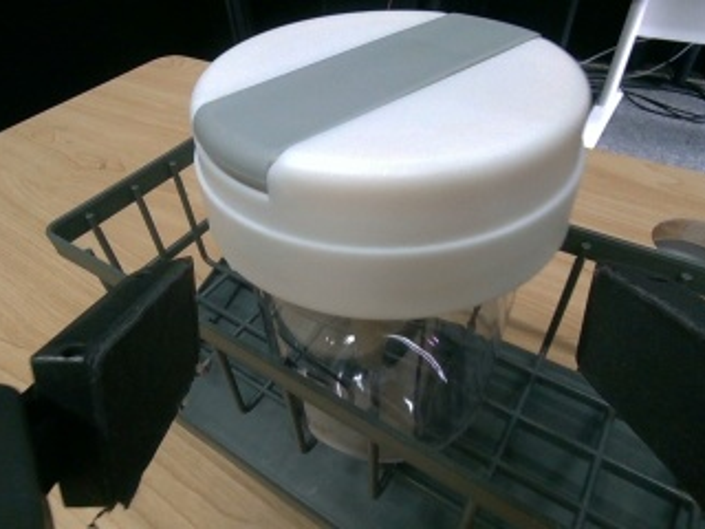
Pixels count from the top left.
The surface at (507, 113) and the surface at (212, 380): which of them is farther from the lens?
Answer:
the surface at (212, 380)
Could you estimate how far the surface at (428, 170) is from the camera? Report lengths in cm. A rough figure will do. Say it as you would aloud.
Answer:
seven centimetres
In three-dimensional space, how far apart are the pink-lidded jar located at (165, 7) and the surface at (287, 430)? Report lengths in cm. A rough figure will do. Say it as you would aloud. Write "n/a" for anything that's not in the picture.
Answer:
n/a
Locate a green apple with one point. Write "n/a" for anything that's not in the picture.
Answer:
n/a
